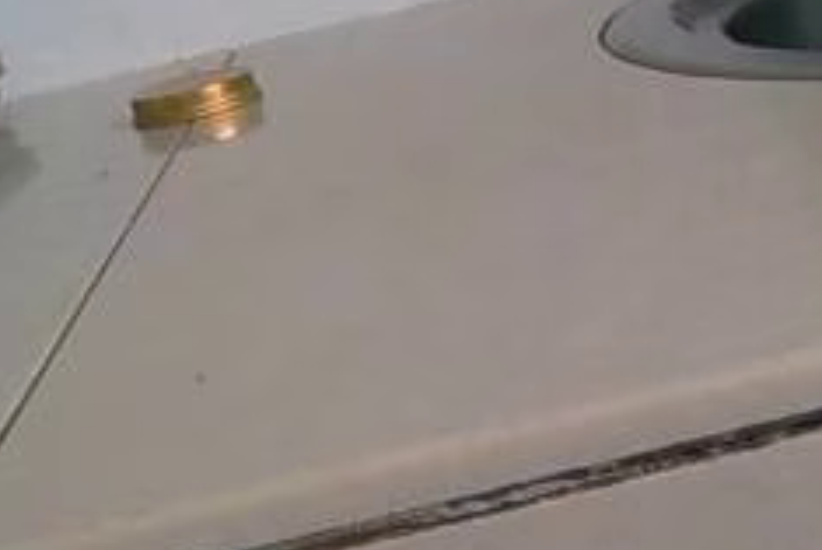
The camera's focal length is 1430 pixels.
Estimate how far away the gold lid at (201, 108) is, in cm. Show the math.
Actual size ≈ 4.6 cm
Edges: (147, 129), (259, 88)
Size in pixels = sqrt((259 - 147)^2 + (129 - 88)^2) = 119 px
Distance from the camera = focal length * actual size / size in pixels = 1430 * 4.6 / 119 = 55.3 cm
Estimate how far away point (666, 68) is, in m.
0.451
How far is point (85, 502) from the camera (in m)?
0.221
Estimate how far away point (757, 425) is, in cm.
21.9
